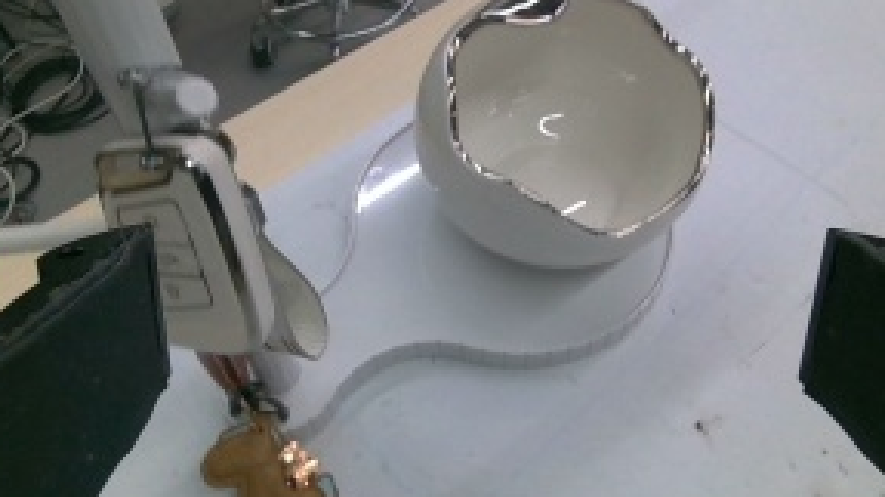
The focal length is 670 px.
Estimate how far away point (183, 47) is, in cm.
146.5
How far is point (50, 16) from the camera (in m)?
1.52
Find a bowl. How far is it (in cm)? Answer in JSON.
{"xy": [562, 100], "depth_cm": 34.7}
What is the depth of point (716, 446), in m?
0.29
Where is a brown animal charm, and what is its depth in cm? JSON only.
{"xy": [260, 464], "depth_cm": 27.4}
